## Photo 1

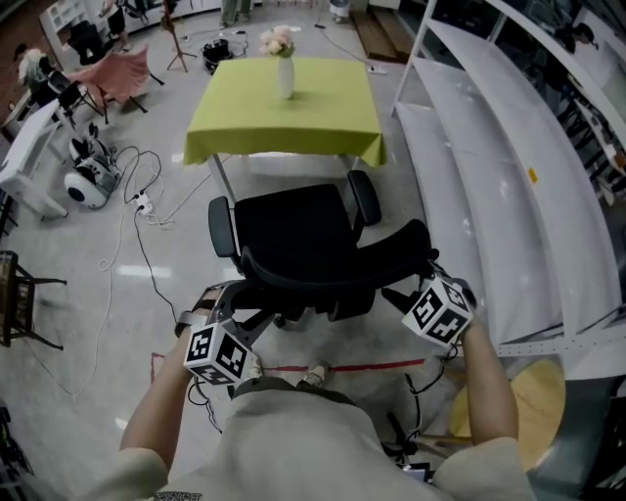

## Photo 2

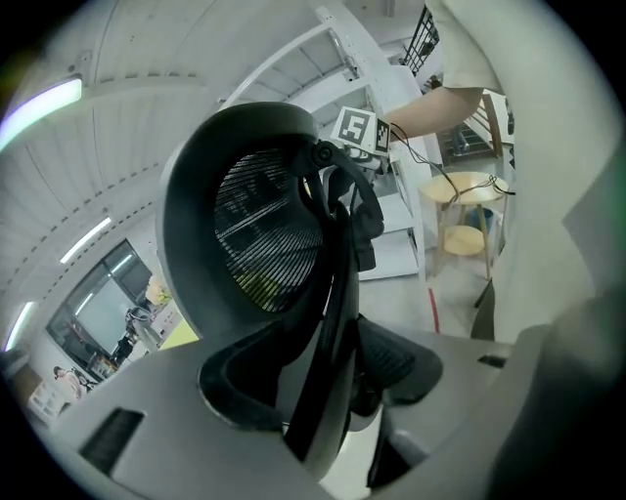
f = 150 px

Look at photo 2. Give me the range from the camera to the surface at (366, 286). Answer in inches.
Close to 53.4 in.

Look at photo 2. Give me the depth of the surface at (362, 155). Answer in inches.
It's 9.1 in away.

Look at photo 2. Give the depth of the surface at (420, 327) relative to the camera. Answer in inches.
33.0 in or so.

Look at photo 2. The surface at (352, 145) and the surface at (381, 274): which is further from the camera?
That would be the surface at (381, 274).

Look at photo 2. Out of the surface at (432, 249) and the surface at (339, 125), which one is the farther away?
The surface at (432, 249), it's more distant.

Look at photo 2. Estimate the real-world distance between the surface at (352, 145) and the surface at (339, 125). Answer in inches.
About 1.8 in, straight-line.

